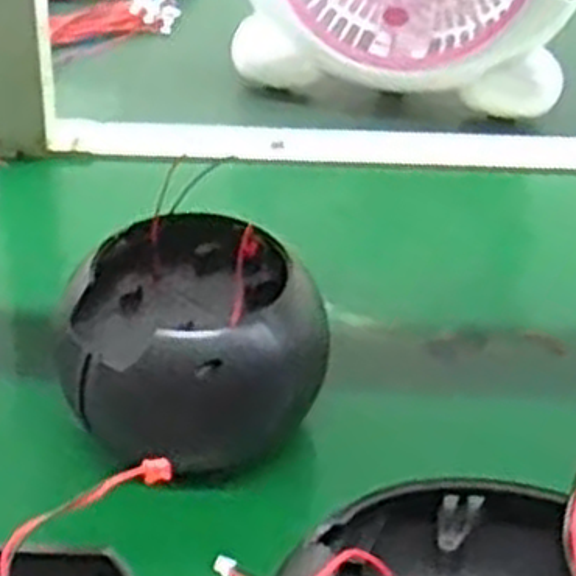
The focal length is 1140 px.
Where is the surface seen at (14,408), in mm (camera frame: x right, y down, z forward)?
(-151, 67, 621)

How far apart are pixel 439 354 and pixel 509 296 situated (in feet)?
0.279

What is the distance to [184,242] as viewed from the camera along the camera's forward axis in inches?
22.48

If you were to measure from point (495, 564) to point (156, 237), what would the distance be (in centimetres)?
27.8

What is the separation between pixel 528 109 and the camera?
0.838 m

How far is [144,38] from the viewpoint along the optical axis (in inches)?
37.94

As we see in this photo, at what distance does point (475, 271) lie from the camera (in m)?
0.941

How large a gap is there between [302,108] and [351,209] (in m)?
0.089

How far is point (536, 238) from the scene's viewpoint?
36.46 inches

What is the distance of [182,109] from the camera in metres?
0.892

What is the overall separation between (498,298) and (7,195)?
0.406 metres

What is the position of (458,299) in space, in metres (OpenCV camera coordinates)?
(0.138, 0.009, 0.949)

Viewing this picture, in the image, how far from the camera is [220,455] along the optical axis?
0.545 metres

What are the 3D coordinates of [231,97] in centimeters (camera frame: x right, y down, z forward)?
(-4.6, -15.3, 91.4)

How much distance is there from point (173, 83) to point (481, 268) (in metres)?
0.291

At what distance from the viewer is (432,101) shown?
887 millimetres

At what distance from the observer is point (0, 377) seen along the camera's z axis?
62.1 centimetres
